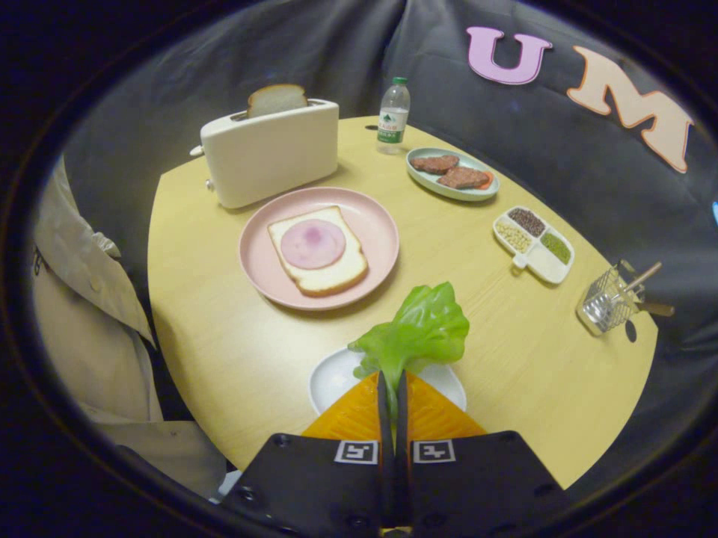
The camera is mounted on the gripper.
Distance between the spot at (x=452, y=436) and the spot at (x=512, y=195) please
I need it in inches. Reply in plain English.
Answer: The spot at (x=452, y=436) and the spot at (x=512, y=195) are 22.1 in apart.
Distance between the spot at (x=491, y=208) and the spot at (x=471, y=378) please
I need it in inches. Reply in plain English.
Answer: The spot at (x=491, y=208) and the spot at (x=471, y=378) are 14.2 in apart.
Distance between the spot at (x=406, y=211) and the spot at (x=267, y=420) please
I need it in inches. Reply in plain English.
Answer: The spot at (x=406, y=211) and the spot at (x=267, y=420) are 15.3 in apart.
